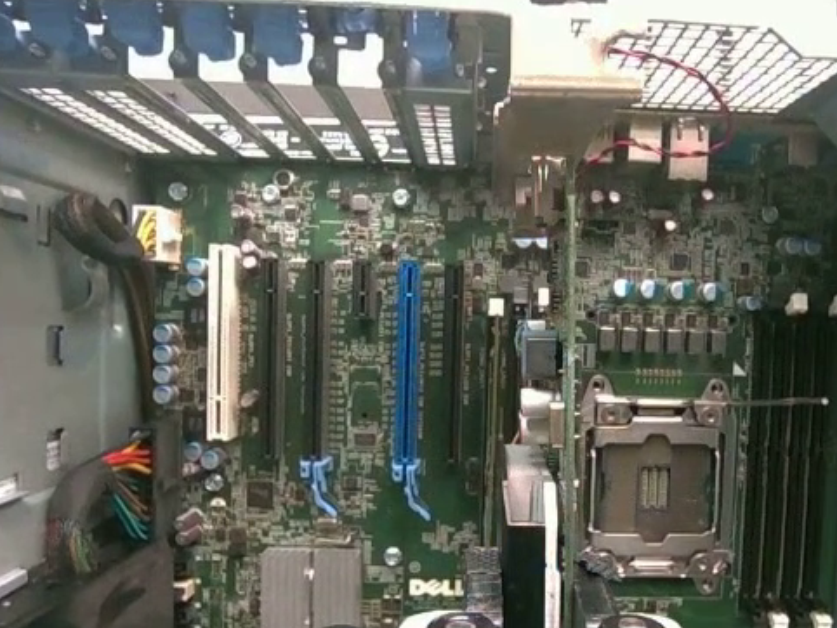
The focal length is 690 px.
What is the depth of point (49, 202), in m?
0.24
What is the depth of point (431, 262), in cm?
31.1
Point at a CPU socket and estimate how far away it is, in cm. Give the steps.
Pixel: (660, 465)
Edge pixels: (654, 576), (660, 398)
Size in pixels = sqrt((660 - 654)**2 + (576 - 398)**2) = 178 px
True size ~ 8.4 cm
Distance = focal length * true size / size in pixels = 690 * 8.4 / 178 = 32.6 cm
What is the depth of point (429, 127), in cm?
24.1
